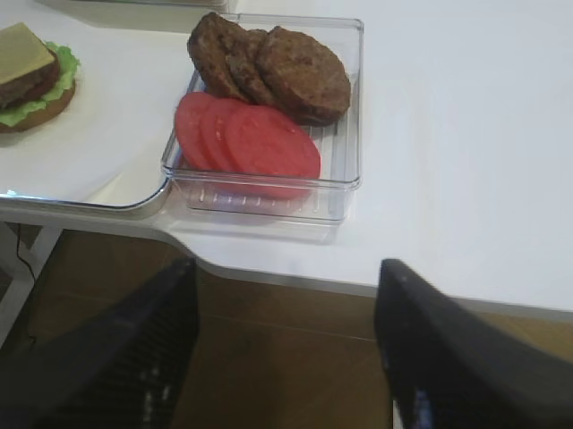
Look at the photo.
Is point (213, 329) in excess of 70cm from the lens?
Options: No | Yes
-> Yes
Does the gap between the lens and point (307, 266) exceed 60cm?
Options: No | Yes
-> No
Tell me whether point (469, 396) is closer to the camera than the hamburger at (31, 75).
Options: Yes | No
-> Yes
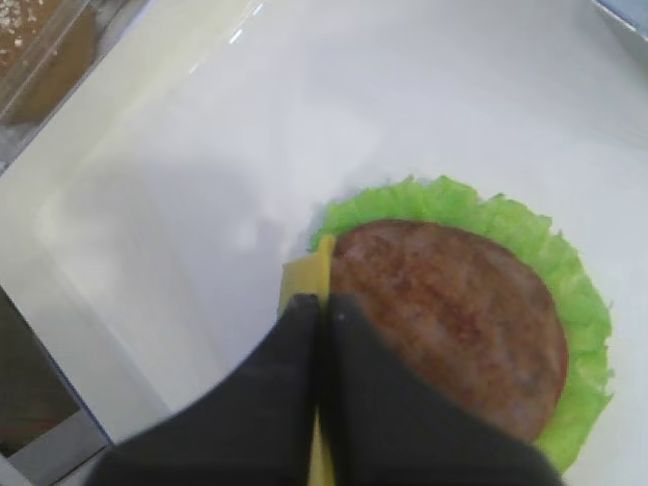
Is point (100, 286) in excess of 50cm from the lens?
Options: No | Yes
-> No
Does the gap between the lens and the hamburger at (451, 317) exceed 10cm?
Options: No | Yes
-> Yes
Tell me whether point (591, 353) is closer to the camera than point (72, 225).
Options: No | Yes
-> Yes
